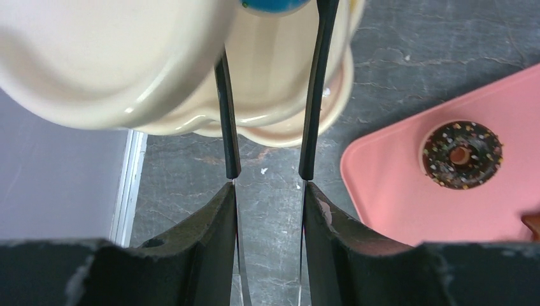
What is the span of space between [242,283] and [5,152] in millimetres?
323

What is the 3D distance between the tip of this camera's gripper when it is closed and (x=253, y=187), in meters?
0.211

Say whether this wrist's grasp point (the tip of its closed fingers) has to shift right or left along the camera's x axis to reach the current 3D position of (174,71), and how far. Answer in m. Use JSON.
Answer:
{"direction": "left", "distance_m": 0.032}

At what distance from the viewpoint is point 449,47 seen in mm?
275

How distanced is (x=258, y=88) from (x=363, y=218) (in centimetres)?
19.8

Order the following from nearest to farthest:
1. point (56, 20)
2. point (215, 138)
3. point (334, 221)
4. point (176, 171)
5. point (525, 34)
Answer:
point (334, 221)
point (56, 20)
point (525, 34)
point (215, 138)
point (176, 171)

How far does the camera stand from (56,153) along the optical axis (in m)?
0.362

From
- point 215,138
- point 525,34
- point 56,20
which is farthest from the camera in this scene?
point 215,138

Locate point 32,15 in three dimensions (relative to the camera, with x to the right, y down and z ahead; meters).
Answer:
(-0.102, -0.058, 0.115)

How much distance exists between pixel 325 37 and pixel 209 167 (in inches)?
11.20

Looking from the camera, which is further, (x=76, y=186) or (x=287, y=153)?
(x=76, y=186)

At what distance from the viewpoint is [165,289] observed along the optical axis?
54 mm

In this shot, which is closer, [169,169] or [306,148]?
[306,148]

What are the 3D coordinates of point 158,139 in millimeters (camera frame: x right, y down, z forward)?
(-166, -21, 394)

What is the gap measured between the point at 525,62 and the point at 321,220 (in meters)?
0.296

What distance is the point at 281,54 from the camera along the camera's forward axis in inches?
7.51

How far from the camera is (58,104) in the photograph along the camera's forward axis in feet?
0.349

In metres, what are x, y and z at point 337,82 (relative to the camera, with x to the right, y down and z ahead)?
(0.068, -0.076, 0.295)

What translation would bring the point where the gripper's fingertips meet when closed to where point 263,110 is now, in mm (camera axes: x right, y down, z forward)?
(-6, -49, 48)

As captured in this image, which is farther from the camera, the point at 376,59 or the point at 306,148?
the point at 376,59

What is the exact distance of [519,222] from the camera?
27.0 cm

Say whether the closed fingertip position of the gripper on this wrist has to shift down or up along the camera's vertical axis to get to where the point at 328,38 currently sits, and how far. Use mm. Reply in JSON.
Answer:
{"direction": "up", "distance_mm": 70}

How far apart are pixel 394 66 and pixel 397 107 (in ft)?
0.142

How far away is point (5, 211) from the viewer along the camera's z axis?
1.067ft

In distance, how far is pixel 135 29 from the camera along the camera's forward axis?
4.13 inches

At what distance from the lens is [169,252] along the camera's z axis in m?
0.063

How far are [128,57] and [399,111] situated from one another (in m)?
0.269
